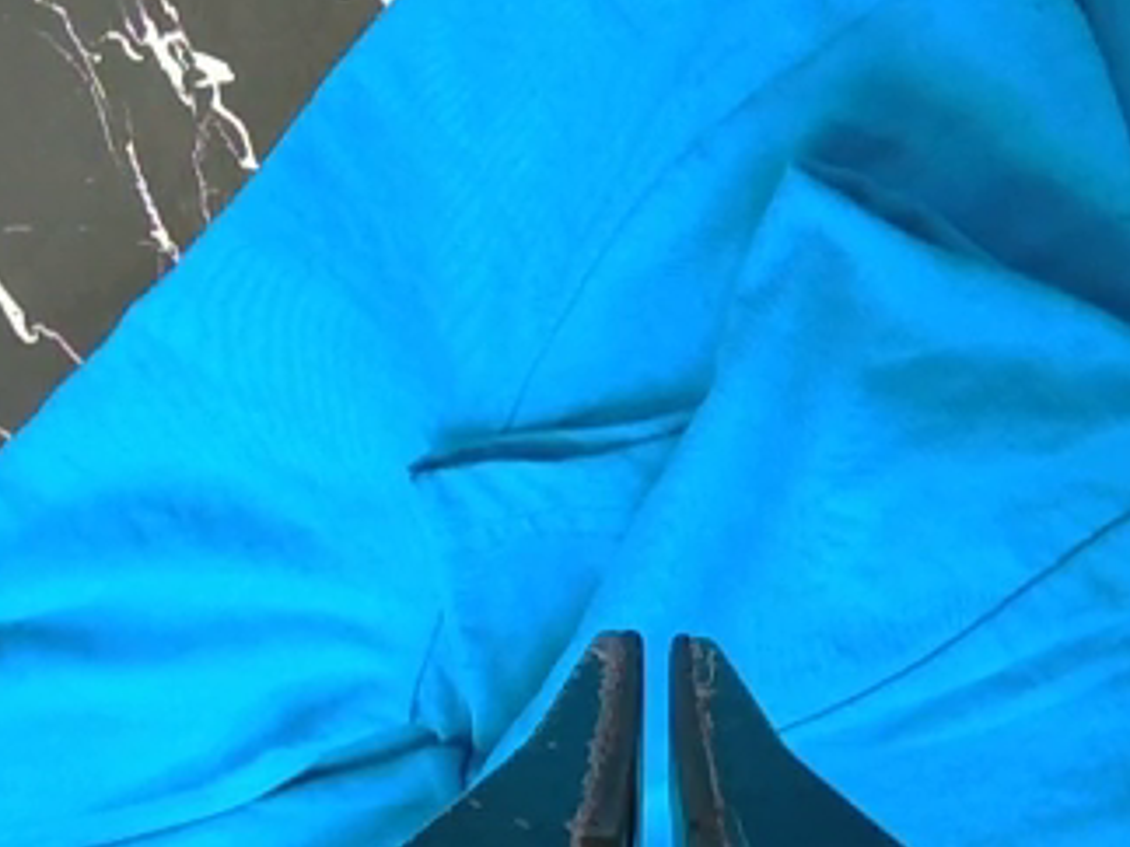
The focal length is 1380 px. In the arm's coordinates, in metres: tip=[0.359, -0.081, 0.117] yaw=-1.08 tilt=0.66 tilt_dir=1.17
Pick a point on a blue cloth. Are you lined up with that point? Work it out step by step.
Blue cloth: pixel (718, 274)
Spot straight below the gripper: (884, 437)
Error right in the picture ≈ -0.035 m
Error up in the picture ≈ 0.020 m
Picture right, in the arm's axes = (cos(yaw), sin(yaw)) = (cos(-1.08), sin(-1.08)) = (0.471, -0.882)
Picture up, in the arm's axes = (-sin(yaw), cos(yaw)) = (0.882, 0.471)
Move = error right × picture right + error up × picture up = -0.035 × (0.471, -0.882) + 0.020 × (0.882, 0.471) = (0.001, 0.040) m
Goal = tip + move = (0.359, -0.081) + (0.001, 0.040) = (0.360, -0.041) m
Distance to move = √(0.001² + 0.040²) = 0.040 m
Lined up (within 0.02 m)? 0.040 ≥ 0.02, so no
